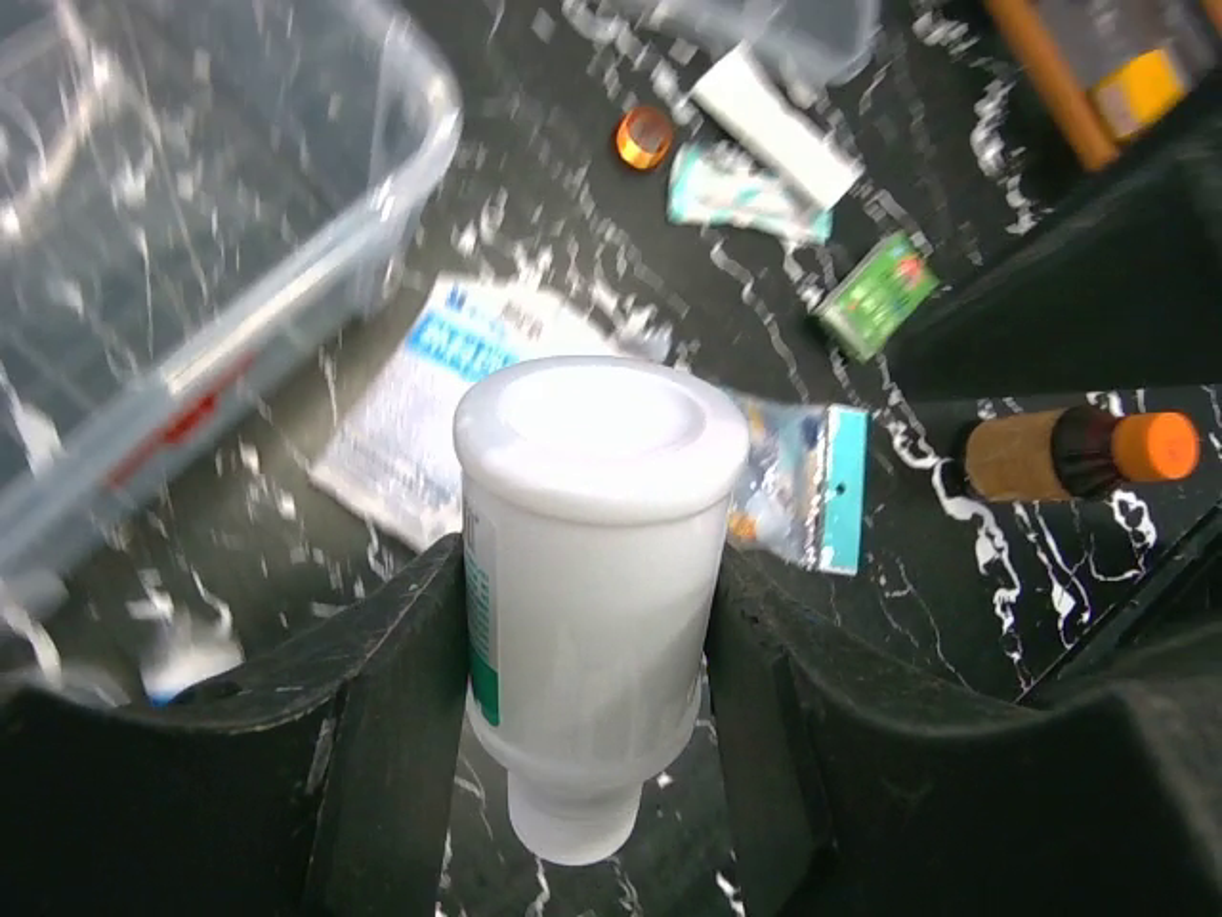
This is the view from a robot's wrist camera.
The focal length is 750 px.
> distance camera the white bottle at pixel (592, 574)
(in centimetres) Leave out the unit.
10.5
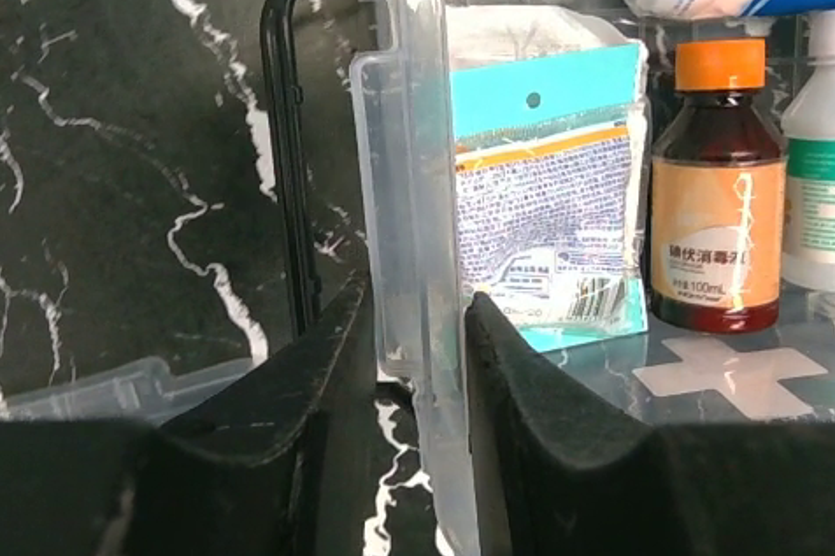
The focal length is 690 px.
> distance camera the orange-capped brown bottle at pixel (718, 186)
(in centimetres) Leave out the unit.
22.2
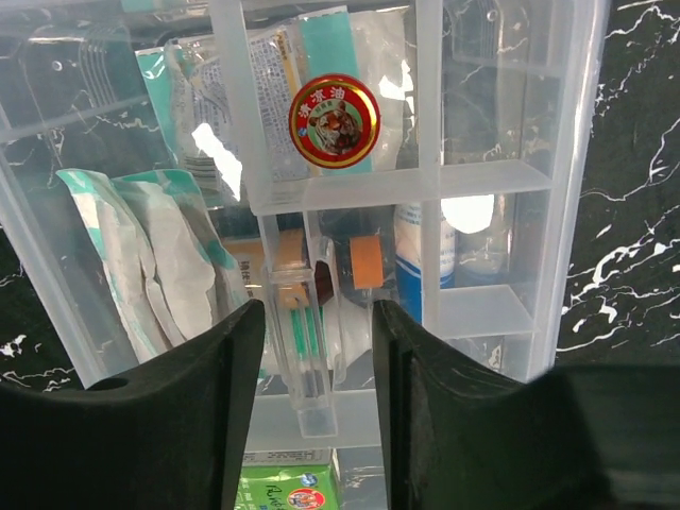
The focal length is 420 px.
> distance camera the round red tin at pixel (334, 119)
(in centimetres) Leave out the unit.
11.5
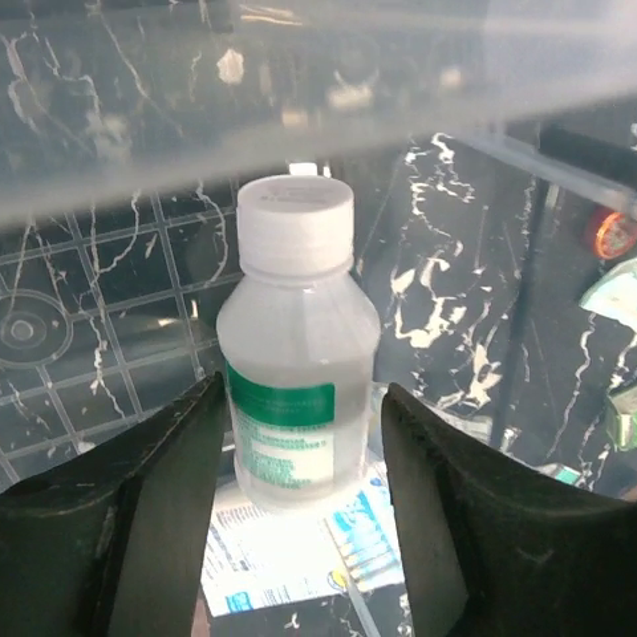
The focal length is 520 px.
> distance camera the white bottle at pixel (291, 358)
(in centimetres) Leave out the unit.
13.1
